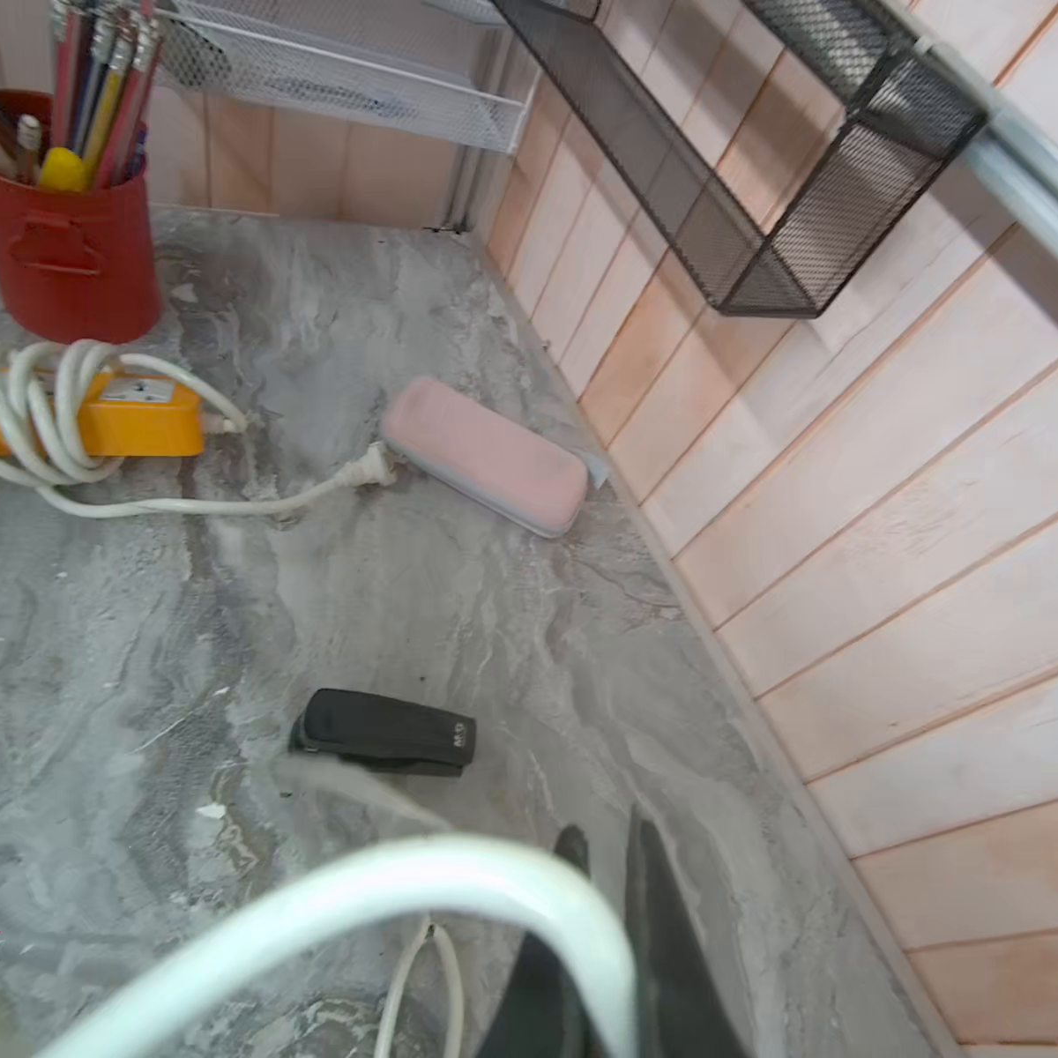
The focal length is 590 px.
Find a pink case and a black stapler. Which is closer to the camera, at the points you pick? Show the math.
Pink case: at (502, 465), depth ≈ 48.7 cm
Black stapler: at (378, 733), depth ≈ 33.6 cm
Comparison: 33.6 < 48.7
Answer: black stapler
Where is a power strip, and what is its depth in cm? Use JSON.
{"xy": [137, 416], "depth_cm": 35.1}
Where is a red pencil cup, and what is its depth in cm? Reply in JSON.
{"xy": [67, 248], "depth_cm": 36.9}
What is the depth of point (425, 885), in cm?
7.7
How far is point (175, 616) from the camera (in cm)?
35.8
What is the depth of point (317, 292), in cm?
54.8
